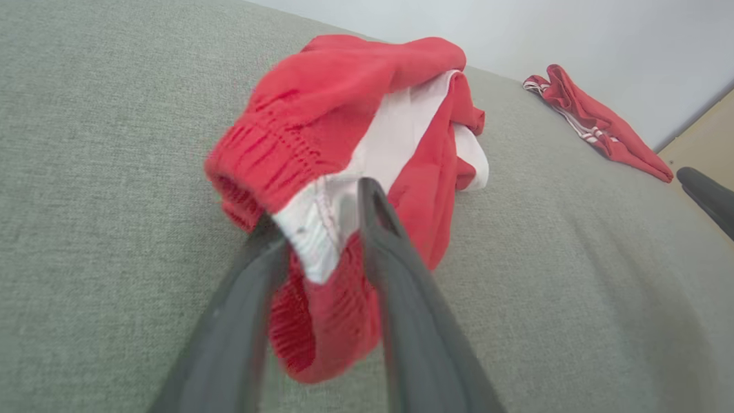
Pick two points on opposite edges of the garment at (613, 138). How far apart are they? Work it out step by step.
Actual size ≈ 23.6 cm
Opposite edges: (540, 76), (663, 181)
Apparent size = √((663 - 540)² + (181 - 76)²) = 162 px
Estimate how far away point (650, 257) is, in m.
0.29
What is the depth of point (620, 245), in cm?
28.1
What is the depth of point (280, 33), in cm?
31.7
